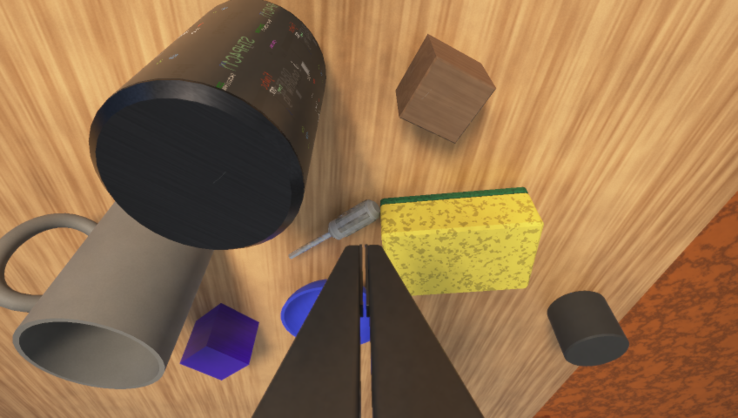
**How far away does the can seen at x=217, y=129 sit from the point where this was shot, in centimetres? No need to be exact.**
Roughly 12 cm.

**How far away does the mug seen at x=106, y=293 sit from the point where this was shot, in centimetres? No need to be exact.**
Roughly 21 cm.

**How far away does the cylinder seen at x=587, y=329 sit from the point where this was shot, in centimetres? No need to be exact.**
Roughly 33 cm.

